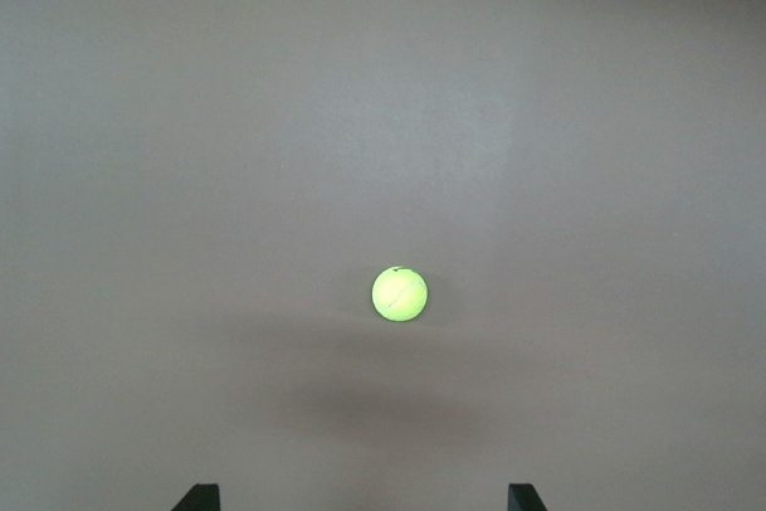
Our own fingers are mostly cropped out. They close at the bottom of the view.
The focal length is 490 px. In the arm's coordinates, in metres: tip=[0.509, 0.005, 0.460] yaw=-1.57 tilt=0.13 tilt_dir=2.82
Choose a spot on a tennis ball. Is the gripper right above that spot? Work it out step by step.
Tennis ball: at (399, 288)
Where the gripper would land: (402, 284)
Offset right in the picture ≈ -0.003 m
Offset up in the picture ≈ -0.005 m
Picture right, in the arm's axes = (cos(yaw), sin(yaw)) = (cos(-1.57), sin(-1.57)) = (0.001, -1.000)
Picture up, in the arm's axes = (-sin(yaw), cos(yaw)) = (1.000, 0.001)
Move = offset right * picture right + offset up * picture up = -0.003 * (0.001, -1.000) + (-0.005) * (1.000, 0.001) = (-0.005, 0.003) m
Goal = tip + move = (0.509, 0.005) + (-0.005, 0.003) = (0.504, 0.008) m
Length of the move = sqrt((-0.005)^2 + 0.003^2) = 0.006 m
Lined up (within 0.02 m)? 0.006 < 0.02, so yes
